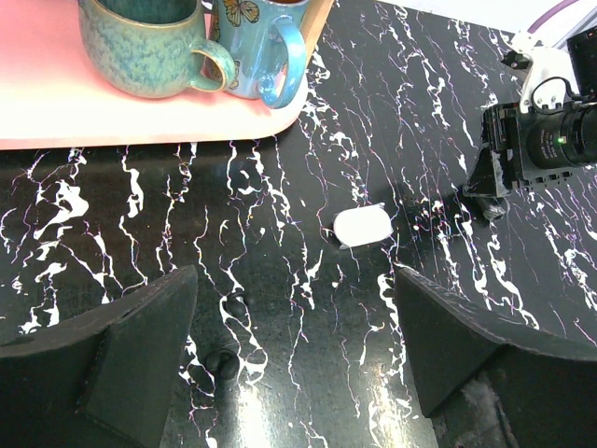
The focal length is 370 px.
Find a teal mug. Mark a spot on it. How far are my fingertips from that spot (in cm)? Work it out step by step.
Where the fingertips would meet: at (295, 274), depth ≈ 14.9 cm
Teal mug: at (147, 46), depth ≈ 29.3 cm
Forward = object depth - fingertip depth = 29.3 - 14.9 = 14.4 cm
Right of the fingertips ≈ -12.2 cm
Down from the fingertips ≈ -16.7 cm
Total distance = √(forward² + right² + down²) = √(14.4² + (-12.2)² + (-16.7)²) = 25.2 cm
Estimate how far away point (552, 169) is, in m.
0.392
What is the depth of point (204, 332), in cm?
30.6
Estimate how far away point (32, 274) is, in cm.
28.4
